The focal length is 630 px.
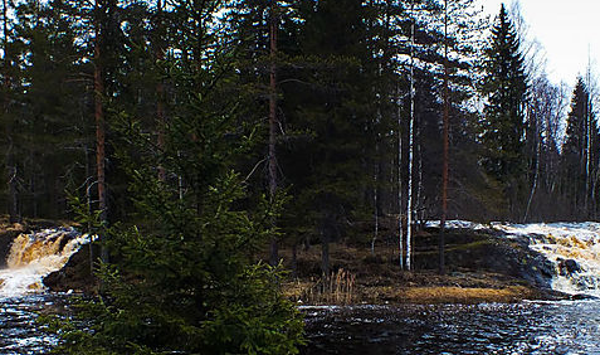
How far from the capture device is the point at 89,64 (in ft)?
84.0

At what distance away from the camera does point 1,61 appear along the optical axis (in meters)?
41.4

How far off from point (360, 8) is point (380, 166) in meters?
7.64

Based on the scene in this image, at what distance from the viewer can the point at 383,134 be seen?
1082 inches

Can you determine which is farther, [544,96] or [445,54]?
[544,96]

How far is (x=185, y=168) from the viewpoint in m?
7.08

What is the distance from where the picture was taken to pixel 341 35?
26.2 metres

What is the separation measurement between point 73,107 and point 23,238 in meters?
9.69

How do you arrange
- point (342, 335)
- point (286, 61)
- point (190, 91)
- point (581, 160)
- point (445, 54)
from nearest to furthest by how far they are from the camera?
point (190, 91) < point (342, 335) < point (286, 61) < point (445, 54) < point (581, 160)

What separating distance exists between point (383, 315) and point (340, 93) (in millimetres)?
9611

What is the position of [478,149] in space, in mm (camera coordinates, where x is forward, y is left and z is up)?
(29474, -8512, 1352)

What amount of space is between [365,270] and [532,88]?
120 feet

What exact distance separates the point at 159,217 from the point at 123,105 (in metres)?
20.7

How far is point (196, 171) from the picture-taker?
280 inches

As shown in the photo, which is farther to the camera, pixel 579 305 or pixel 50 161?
pixel 50 161

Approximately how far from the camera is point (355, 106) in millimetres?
24543

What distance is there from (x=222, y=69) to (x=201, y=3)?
3.14 feet

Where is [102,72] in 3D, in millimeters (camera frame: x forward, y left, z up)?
(24967, 7331, 3919)

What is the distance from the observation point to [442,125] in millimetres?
29343

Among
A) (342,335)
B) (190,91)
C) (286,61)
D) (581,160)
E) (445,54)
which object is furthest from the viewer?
(581,160)

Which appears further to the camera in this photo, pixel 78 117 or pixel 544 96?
pixel 544 96

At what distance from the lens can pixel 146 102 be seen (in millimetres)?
24267

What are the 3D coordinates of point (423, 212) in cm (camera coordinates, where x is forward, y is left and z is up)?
(3349, -666, -186)
